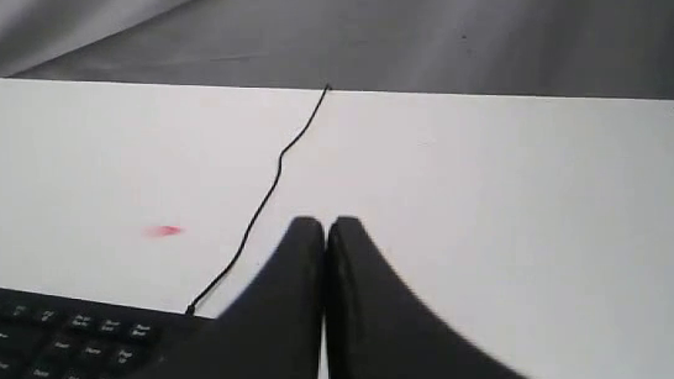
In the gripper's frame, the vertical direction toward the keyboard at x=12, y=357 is down.
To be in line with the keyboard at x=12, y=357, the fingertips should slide 6 inches left.
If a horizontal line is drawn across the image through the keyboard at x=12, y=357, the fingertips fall above it.
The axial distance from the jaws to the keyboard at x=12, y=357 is 6 inches.
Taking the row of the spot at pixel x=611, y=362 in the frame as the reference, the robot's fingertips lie above it.
